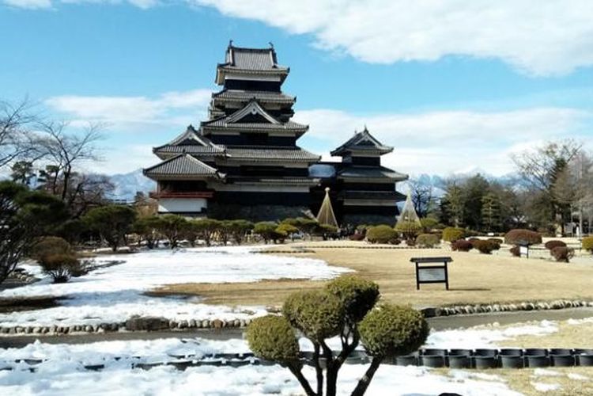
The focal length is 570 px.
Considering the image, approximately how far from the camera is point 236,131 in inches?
2073

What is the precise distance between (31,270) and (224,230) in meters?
16.7

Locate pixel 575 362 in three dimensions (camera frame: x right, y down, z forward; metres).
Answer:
(3.67, 2.16, 7.53)

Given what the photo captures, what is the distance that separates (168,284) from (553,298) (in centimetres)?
1035

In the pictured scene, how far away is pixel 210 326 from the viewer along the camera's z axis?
36.6 feet

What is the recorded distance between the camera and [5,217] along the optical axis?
42.4ft

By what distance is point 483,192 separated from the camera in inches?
2729

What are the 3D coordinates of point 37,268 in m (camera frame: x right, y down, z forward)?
(-10.35, 2.83, 22.84)

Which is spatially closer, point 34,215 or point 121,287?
point 34,215

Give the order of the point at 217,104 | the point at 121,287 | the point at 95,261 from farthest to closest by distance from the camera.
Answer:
1. the point at 217,104
2. the point at 95,261
3. the point at 121,287

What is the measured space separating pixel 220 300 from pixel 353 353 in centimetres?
624

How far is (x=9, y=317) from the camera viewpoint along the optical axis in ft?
37.8

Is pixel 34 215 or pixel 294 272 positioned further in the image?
pixel 294 272

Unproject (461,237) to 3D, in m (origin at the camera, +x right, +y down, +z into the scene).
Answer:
(12.42, 2.95, 43.03)

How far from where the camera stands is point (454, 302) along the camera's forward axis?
44.5 feet

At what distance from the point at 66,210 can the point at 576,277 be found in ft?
53.4

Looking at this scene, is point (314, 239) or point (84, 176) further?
point (84, 176)

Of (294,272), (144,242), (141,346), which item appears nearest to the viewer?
(141,346)

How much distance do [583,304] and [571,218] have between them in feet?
192

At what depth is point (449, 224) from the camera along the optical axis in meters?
68.8

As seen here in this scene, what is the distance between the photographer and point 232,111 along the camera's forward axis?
56.8 metres

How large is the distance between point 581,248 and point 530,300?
2421 cm

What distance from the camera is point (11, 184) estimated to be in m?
13.0
